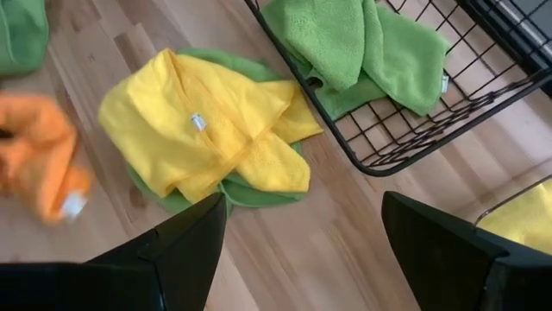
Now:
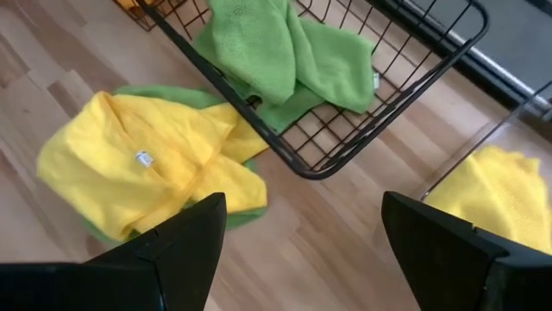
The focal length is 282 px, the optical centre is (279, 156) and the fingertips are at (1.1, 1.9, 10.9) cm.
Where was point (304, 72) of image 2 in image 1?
[370, 61]
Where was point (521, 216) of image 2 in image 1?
out of view
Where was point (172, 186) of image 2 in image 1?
[221, 153]
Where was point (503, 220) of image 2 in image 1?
out of view
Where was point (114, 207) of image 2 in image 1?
[162, 164]
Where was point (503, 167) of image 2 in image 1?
out of view
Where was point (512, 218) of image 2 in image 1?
out of view
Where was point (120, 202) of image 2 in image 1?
[169, 160]
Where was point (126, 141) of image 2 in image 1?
[183, 101]
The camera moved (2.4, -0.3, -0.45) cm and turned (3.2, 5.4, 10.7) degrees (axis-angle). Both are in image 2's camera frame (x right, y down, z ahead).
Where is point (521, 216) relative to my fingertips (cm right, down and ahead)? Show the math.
In image 1: out of view, so can't triangulate
Depth ≈ 22.1 cm
Right of the camera ≈ 19.2 cm
Down from the camera ≈ 4.7 cm
From the fingertips = (right, down, depth) - fingertips = (19.2, 4.7, 22.1) - (1.1, 1.9, 10.9) = (18.1, 2.8, 11.2) cm
Between the fingers? no
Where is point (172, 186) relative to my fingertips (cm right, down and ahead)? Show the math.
In image 1: (221, 153)
Lens distortion: small
Corrected for the turn = (221, 153) rotated by (-3.2, -5.4, -10.7) degrees = (195, 182)
Parallax in x = 195 - 172 = 23 px
Pixels from centre = 195 - 279 = -84 px
Depth = (focal length × move right - pixels from centre × move ahead) / parallax = (282 × 2.4 - (-84) × (-0.45)) / 23 = (676.8 - 37.8) / 23 = 639 / 23 = 27.8 cm
Right of the camera = (x - centre x) × depth / focal length = (172 - 279) × 27.8 / 282 = -10.5 cm
Down from the camera = (y - centre y) × depth / focal length = (186 - 156) × 27.8 / 282 = 3.0 cm
From the fingertips = (right, down, depth) - fingertips = (-10.5, 3.0, 27.8) - (1.1, 1.9, 10.9) = (-11.6, 1.1, 16.9) cm
Between the fingers? no
